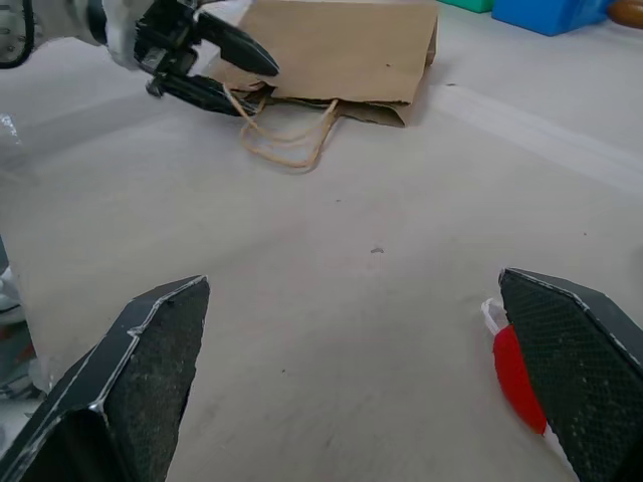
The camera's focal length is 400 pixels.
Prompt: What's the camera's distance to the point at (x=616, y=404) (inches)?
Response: Its depth is about 2.5 in.

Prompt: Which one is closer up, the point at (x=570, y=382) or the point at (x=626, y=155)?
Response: The point at (x=570, y=382), it seems.

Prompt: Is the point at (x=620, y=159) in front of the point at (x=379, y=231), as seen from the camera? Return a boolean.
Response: false

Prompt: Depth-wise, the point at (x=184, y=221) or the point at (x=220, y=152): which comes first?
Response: Pretty sure it's the point at (x=184, y=221).

